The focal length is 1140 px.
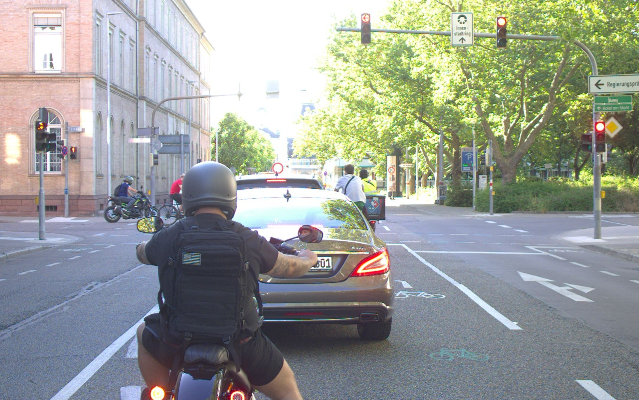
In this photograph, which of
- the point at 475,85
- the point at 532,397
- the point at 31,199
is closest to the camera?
the point at 532,397

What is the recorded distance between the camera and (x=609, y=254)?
2530 cm

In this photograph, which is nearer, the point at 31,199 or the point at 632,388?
the point at 632,388

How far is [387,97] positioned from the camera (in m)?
75.5

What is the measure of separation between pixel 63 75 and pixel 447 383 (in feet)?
137

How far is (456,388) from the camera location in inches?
334

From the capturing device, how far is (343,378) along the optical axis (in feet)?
28.9

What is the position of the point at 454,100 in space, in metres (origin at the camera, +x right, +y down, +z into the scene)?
(7.09, -4.93, 59.16)

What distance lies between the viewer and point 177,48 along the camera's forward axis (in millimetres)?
71136

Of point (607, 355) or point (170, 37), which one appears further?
point (170, 37)

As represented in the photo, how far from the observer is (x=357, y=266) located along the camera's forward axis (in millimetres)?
9720

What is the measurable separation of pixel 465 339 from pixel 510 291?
5.11 metres

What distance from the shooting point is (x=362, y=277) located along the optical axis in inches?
373

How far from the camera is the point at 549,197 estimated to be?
53925 mm

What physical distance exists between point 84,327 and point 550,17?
39.5 meters

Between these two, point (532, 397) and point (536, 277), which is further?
point (536, 277)

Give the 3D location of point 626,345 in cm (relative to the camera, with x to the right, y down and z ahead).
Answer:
(294, 141, 1084)

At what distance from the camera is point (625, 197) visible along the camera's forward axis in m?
51.9

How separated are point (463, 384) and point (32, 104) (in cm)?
4217

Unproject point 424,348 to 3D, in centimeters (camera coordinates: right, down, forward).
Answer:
(97, 137, 1033)

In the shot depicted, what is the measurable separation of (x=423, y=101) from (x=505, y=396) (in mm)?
64964

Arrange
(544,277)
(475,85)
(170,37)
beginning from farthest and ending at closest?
(170,37) > (475,85) > (544,277)

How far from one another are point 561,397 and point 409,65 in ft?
203
